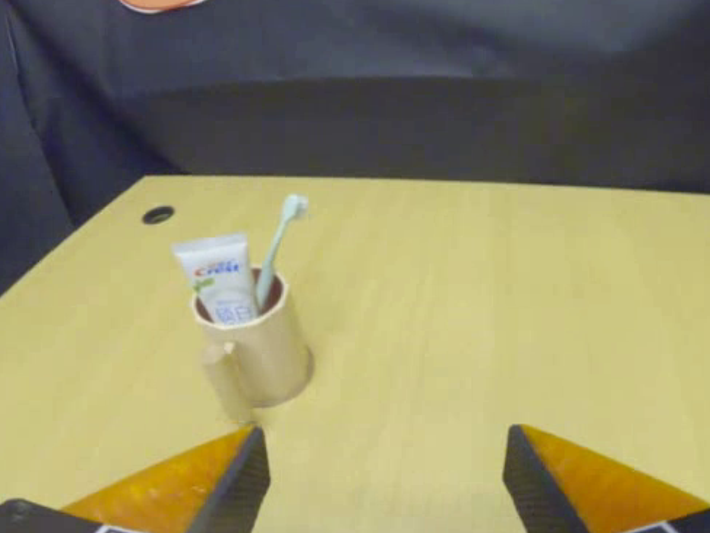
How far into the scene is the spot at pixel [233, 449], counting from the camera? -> around 13.2 centimeters
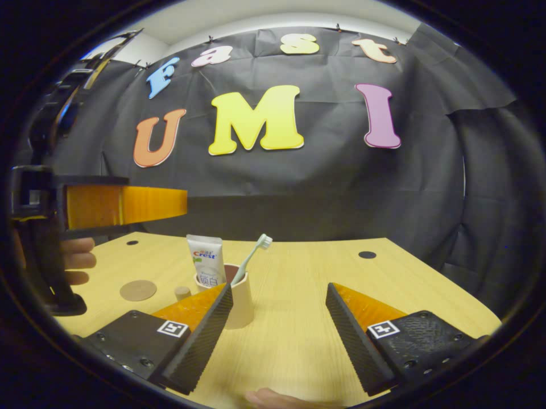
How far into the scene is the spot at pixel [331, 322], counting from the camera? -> around 21.8 centimeters
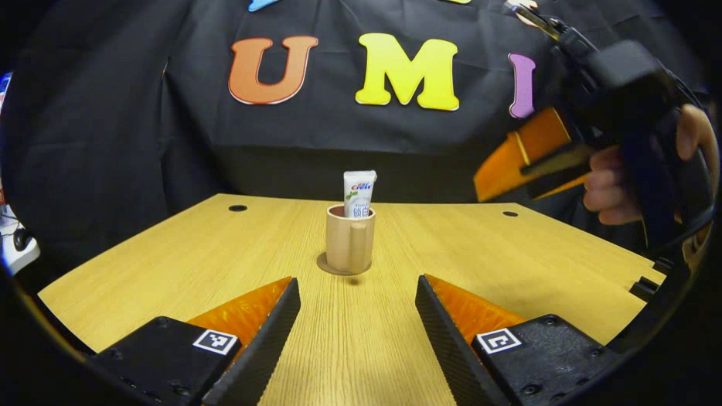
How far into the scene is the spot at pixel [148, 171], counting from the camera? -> around 56.6 centimeters
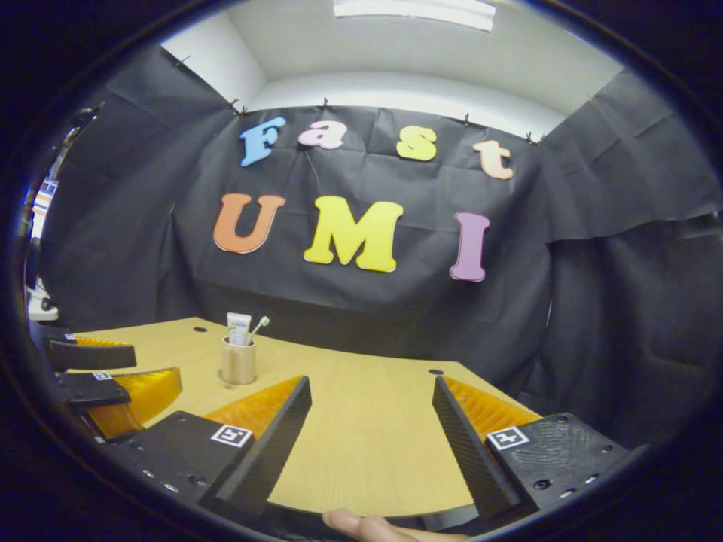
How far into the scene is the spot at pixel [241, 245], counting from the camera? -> around 91.6 centimeters
